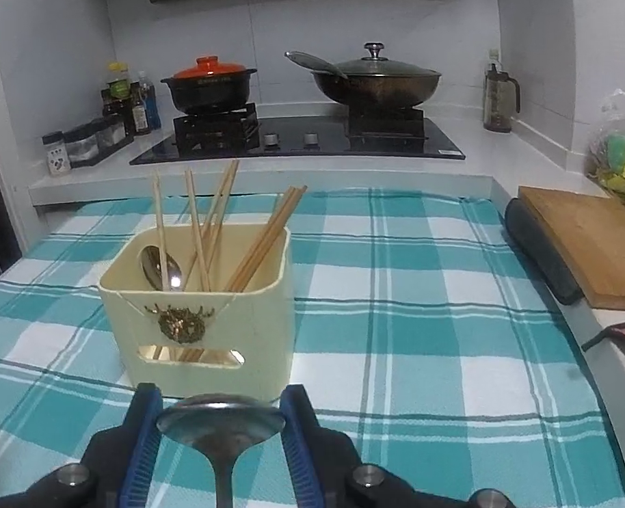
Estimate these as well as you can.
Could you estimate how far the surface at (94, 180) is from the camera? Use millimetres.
814 mm.
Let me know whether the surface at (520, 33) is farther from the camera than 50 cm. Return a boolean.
True
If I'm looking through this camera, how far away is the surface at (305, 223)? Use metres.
0.685 m.
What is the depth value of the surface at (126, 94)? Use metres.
1.134 m.
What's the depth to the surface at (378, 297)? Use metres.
0.503 m.
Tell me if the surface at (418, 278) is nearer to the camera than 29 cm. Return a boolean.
False
